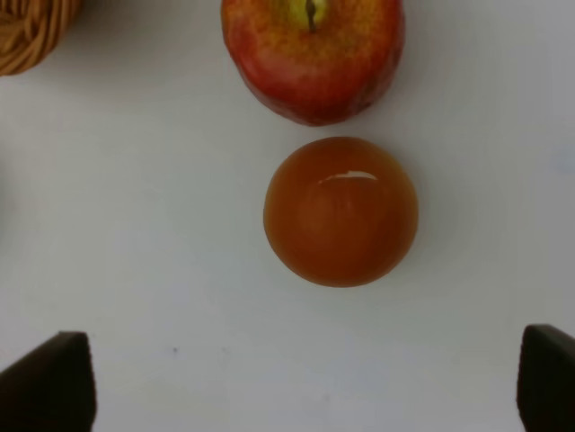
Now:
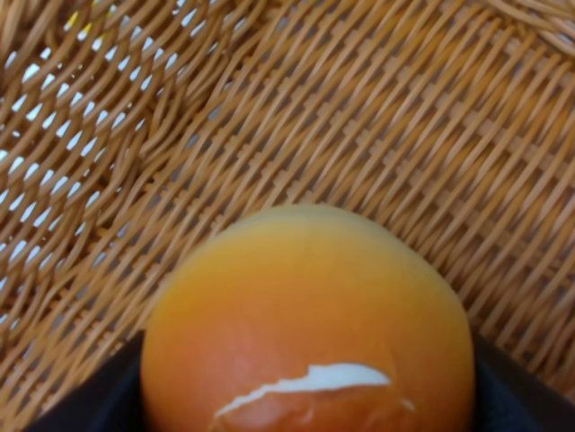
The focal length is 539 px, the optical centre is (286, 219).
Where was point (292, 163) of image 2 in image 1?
out of view
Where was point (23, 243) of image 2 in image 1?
out of view
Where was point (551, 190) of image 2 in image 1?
out of view
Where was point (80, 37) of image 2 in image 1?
out of view
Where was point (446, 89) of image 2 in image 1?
out of view
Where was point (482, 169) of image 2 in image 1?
out of view
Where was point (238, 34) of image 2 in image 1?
out of view
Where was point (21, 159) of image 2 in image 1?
out of view
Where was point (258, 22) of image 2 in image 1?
out of view
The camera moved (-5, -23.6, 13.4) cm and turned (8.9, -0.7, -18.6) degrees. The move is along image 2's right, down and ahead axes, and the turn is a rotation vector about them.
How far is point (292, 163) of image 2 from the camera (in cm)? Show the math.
Same point in image 1: out of view, so can't triangulate
Estimated depth ≈ 16.6 cm
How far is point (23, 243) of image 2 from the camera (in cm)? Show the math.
Same point in image 1: out of view, so can't triangulate
Estimated depth ≈ 15.8 cm
